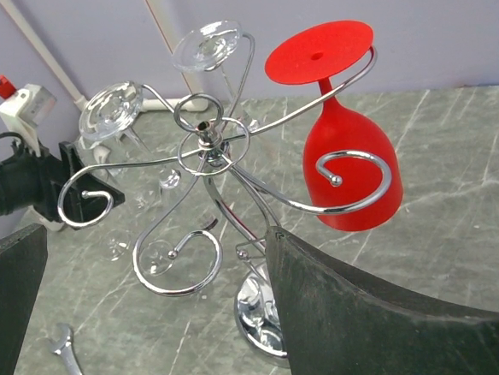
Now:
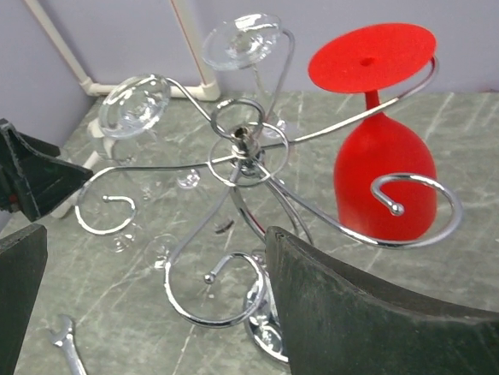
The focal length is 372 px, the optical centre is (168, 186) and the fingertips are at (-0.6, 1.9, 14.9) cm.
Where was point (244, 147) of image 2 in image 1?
[209, 140]
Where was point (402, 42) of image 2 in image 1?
[345, 36]
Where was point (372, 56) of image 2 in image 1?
[321, 50]
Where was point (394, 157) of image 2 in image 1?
[352, 144]
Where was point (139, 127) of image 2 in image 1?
[115, 129]
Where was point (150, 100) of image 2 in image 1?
[125, 104]
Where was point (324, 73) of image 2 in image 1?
[279, 68]
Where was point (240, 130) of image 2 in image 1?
[203, 124]
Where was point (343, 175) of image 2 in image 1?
[309, 164]
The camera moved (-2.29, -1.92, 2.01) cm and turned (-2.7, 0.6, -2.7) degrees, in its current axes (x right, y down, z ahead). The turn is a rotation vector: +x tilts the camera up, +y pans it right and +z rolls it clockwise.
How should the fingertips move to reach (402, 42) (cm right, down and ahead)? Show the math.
In image 1: (345, 36)
Lens distortion: small
With the camera's turn undone = (345, 36) rotated by (2.7, -0.6, 2.7) degrees = (351, 25)
Shift in x = 351 - 402 = -51 px
Pixels from centre = 351 - 168 = 183 px
Depth = (focal length · move right - pixels from centre · move ahead) / shift = (372 · (-2.29) - 183 · 2.01) / (-51) = (-851.88 - 367.83) / (-51) = -1219.71 / (-51) = 23.9 cm
Right of the camera ≈ 15.2 cm
Down from the camera ≈ -9.4 cm
From the fingertips = (right, down, depth) - fingertips = (15.2, -9.4, 23.9) - (-0.6, 1.9, 14.9) = (15.8, -11.3, 9.0) cm
Is that point where the fingertips would close? no
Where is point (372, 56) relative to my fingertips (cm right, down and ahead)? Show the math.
In image 1: (321, 50)
Lens distortion: small
With the camera's turn undone = (321, 50) rotated by (2.7, -0.6, 2.7) degrees = (326, 38)
Shift in x = 326 - 372 = -46 px
Pixels from centre = 326 - 168 = 158 px
Depth = (focal length · move right - pixels from centre · move ahead) / shift = (372 · (-2.29) - 158 · 2.01) / (-46) = (-851.88 - 317.58) / (-46) = -1169.46 / (-46) = 25.4 cm
Right of the camera ≈ 14.1 cm
Down from the camera ≈ -9.0 cm
From the fingertips = (right, down, depth) - fingertips = (14.1, -9.0, 25.4) - (-0.6, 1.9, 14.9) = (14.7, -10.9, 10.5) cm
Is that point where the fingertips would close? no
